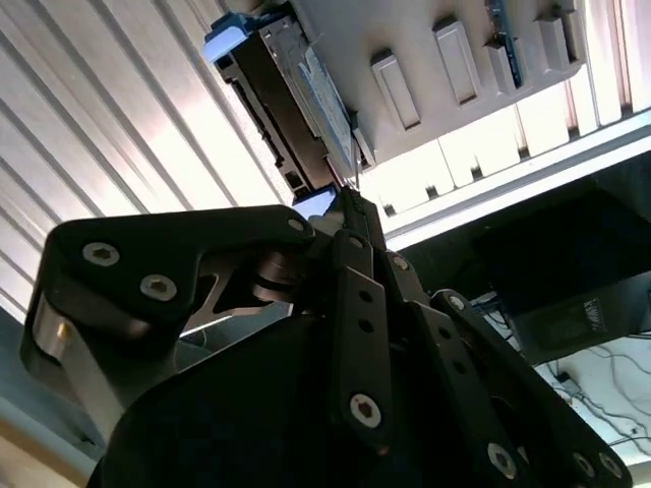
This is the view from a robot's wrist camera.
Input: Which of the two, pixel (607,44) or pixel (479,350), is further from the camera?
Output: pixel (607,44)
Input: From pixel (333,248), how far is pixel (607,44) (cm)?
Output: 29.6
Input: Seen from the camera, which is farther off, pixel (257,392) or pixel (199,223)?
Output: pixel (199,223)
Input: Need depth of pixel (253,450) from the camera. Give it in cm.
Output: 5.8
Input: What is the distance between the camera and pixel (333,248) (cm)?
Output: 11.2
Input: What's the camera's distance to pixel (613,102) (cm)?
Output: 30.1
